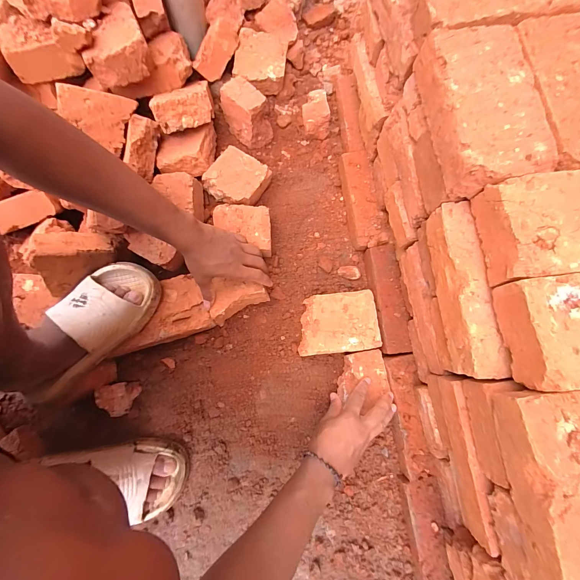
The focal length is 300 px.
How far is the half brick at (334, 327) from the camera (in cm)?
53.6
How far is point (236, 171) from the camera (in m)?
0.565
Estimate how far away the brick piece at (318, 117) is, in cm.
63.4
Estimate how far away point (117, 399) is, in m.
0.480
